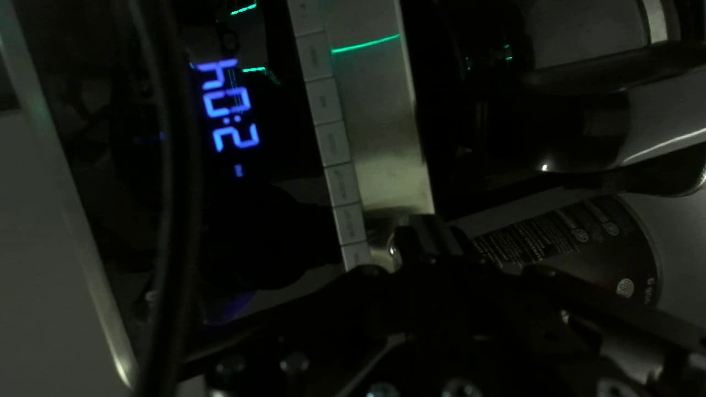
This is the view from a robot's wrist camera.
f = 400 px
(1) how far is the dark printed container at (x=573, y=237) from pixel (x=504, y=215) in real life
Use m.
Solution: 0.094 meters.
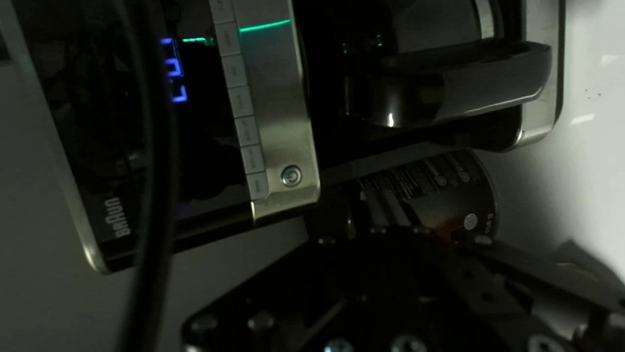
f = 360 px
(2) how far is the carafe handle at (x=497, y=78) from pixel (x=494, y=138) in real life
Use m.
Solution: 0.111 meters.
